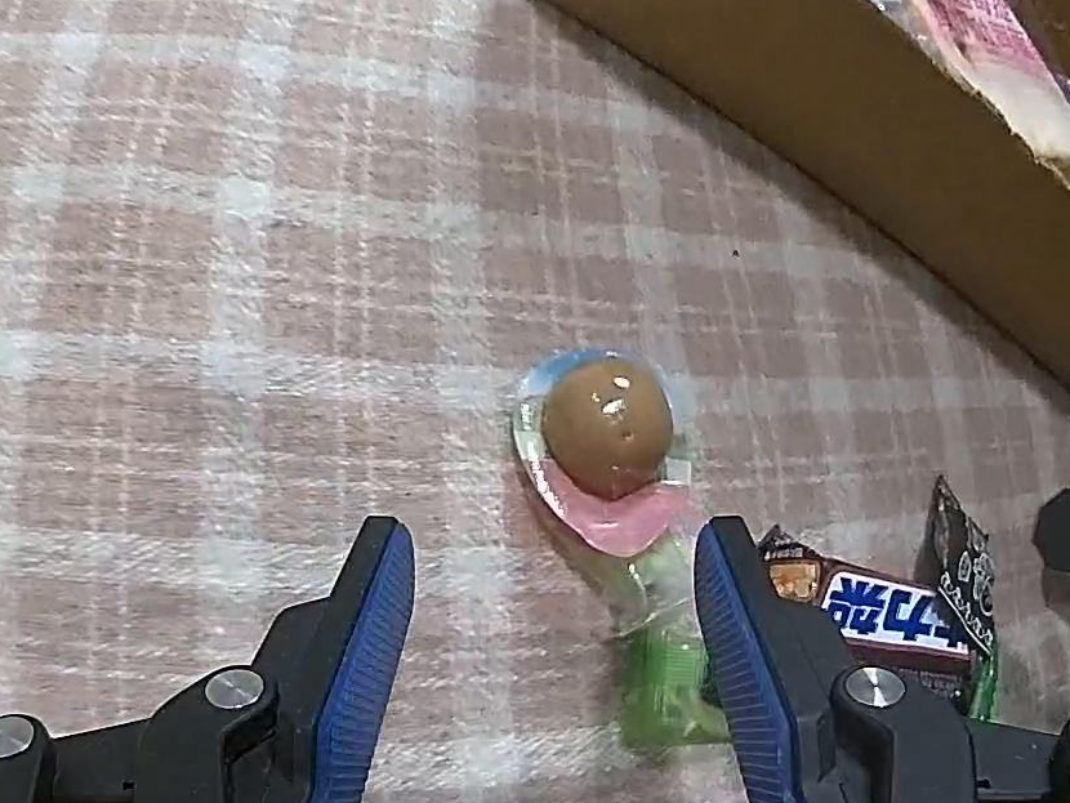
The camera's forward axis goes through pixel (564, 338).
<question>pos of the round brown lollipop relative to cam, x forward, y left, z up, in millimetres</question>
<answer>[155, -11, -18]</answer>
